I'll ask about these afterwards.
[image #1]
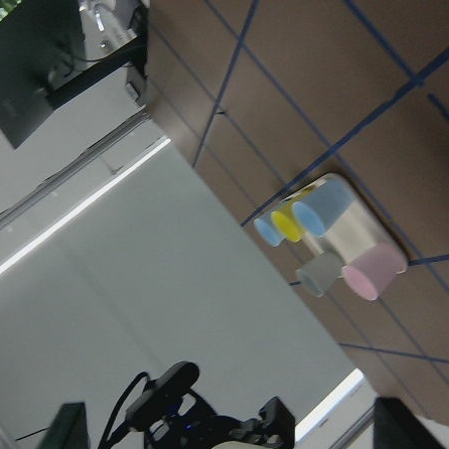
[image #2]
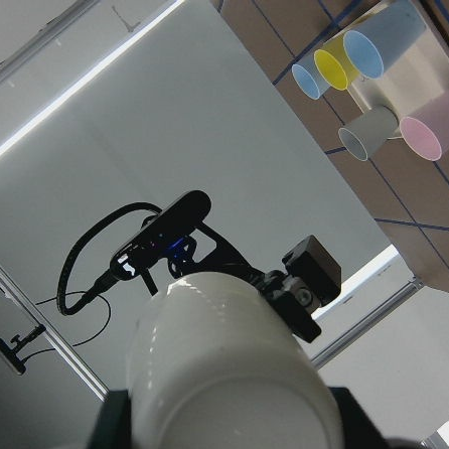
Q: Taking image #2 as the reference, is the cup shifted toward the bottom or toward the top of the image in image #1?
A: Toward the bottom
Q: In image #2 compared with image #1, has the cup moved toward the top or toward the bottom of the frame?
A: Toward the top
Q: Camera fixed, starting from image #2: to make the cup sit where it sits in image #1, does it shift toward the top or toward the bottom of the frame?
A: Toward the bottom
